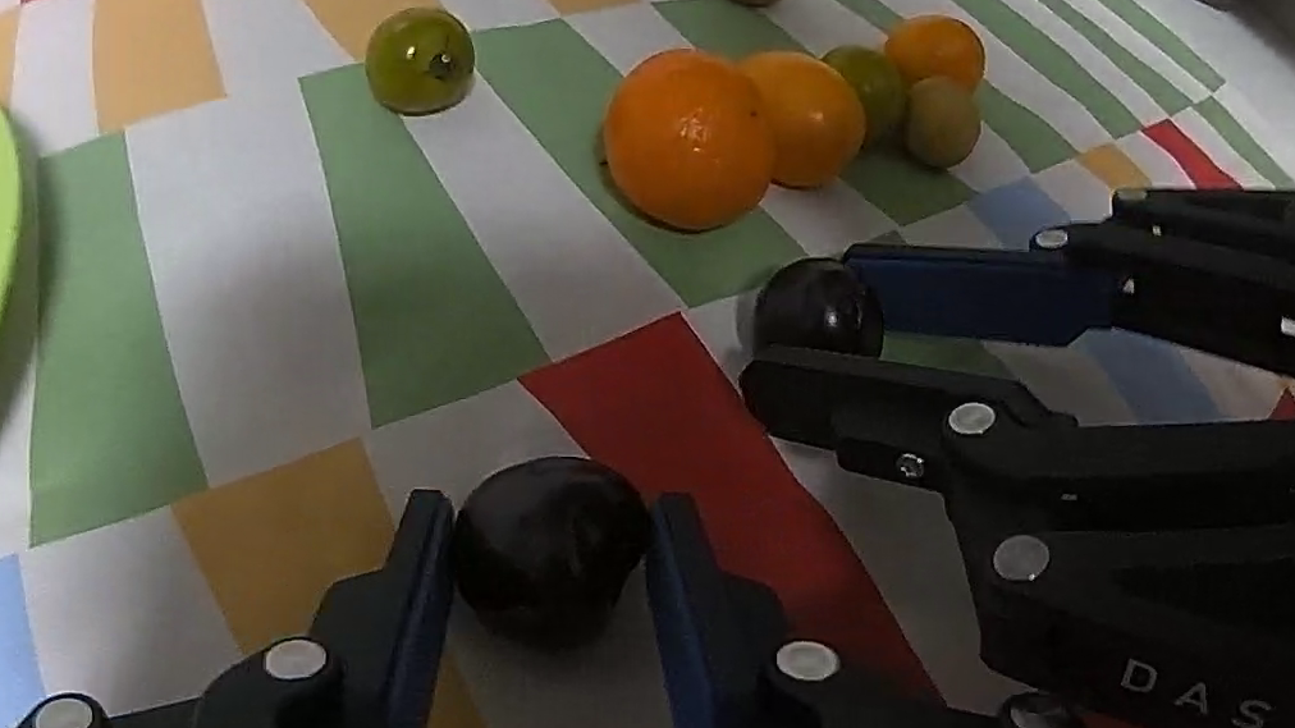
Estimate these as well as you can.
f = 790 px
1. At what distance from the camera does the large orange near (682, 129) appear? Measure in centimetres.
15.8 cm
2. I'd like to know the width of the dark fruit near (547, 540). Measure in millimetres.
26 mm
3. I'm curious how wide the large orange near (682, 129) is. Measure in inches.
1.4 in
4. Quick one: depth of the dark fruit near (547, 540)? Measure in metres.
0.107 m
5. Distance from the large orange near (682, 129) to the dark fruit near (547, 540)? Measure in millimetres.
91 mm
